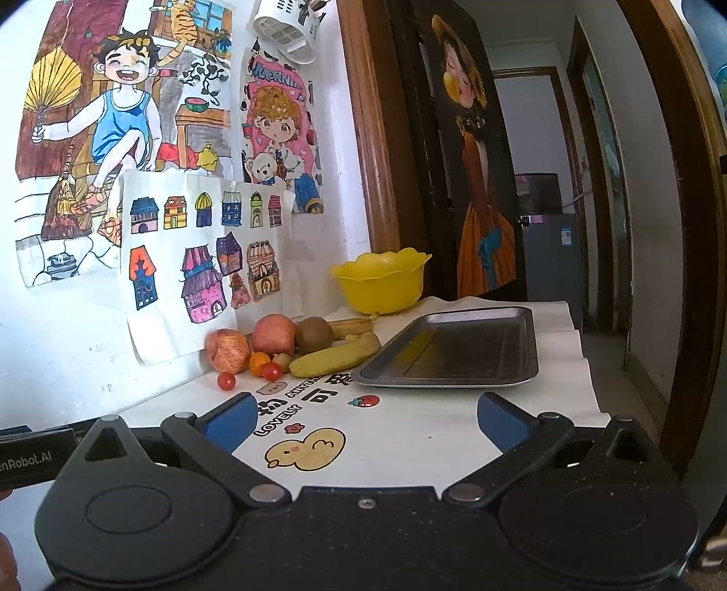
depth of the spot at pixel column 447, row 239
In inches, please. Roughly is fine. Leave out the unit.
41

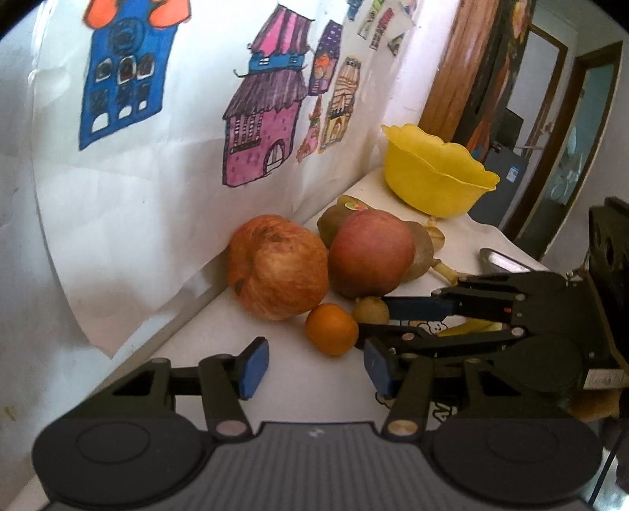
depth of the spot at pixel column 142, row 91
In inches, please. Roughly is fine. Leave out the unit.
3

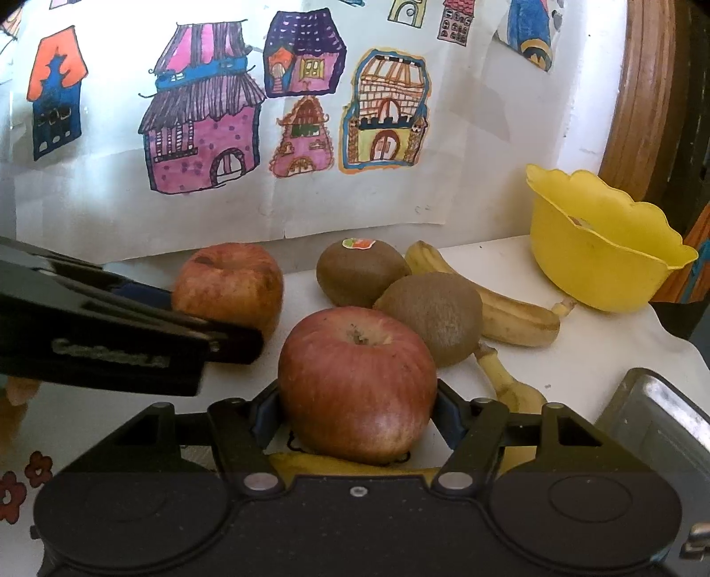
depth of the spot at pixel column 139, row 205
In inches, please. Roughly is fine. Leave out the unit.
6

